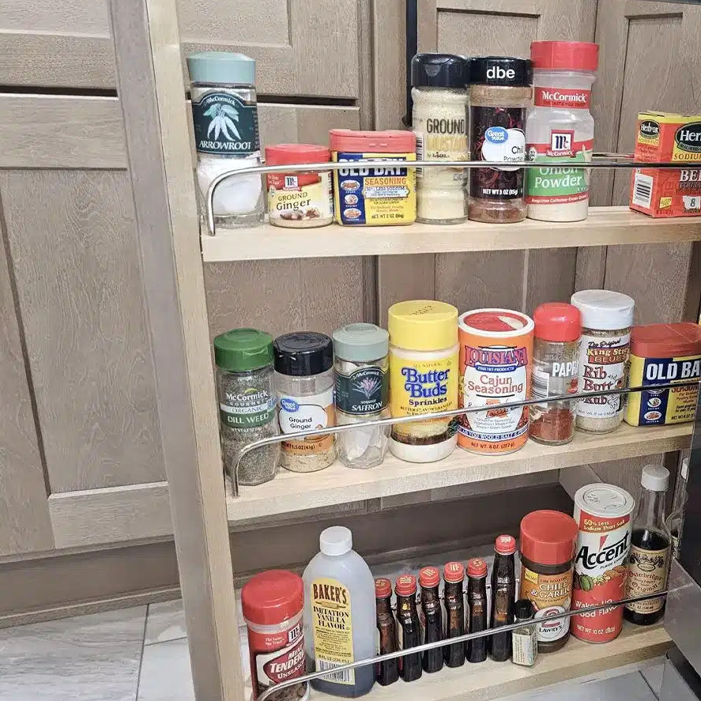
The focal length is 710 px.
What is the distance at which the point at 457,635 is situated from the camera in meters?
0.89

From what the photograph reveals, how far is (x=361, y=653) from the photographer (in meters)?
0.85

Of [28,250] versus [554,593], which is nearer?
[554,593]

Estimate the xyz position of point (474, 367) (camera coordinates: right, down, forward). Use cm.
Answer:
(13, 2, 77)

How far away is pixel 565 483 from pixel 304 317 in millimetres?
691

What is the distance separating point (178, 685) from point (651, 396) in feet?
2.94

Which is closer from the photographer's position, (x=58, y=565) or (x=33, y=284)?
(x=33, y=284)

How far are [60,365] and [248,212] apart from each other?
2.12 ft

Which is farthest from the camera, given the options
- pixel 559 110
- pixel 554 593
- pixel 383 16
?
pixel 383 16

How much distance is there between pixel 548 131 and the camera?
2.36 feet

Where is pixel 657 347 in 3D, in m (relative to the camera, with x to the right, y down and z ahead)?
(0.35, 0.00, 0.81)

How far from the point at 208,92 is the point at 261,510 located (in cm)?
40

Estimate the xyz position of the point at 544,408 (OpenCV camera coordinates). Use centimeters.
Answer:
(22, 7, 81)

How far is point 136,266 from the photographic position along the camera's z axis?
1.16 m

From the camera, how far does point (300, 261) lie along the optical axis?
1195 mm

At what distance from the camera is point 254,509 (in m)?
0.71

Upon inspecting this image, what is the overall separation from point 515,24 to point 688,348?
2.20 ft

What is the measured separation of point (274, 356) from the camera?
748mm

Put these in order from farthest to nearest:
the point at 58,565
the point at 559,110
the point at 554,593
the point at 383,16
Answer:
the point at 58,565
the point at 383,16
the point at 554,593
the point at 559,110

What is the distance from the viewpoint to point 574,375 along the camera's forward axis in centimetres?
81

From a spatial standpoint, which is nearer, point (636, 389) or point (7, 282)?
point (636, 389)

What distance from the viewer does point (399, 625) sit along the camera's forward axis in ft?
2.87

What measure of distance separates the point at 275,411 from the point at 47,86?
0.66 metres
